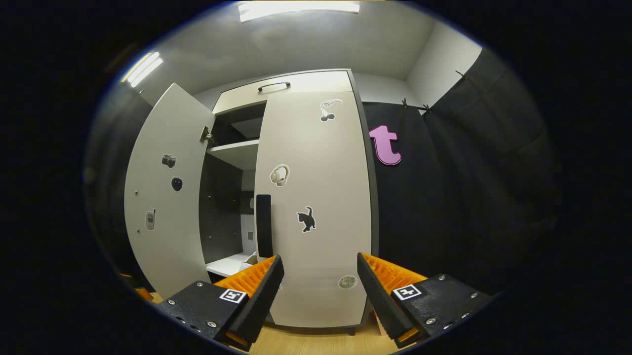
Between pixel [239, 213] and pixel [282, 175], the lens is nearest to pixel [282, 175].
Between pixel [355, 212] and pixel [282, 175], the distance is 17.6 cm.
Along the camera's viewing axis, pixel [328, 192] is 32.0 cm out.
